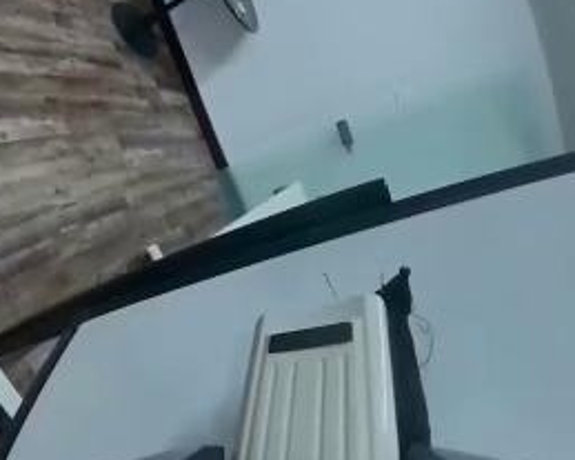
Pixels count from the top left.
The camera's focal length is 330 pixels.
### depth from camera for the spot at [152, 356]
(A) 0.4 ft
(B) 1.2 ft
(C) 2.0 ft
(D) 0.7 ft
D

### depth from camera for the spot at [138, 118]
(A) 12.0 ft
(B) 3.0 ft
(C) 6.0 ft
C

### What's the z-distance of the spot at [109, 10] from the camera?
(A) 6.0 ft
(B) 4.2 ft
A

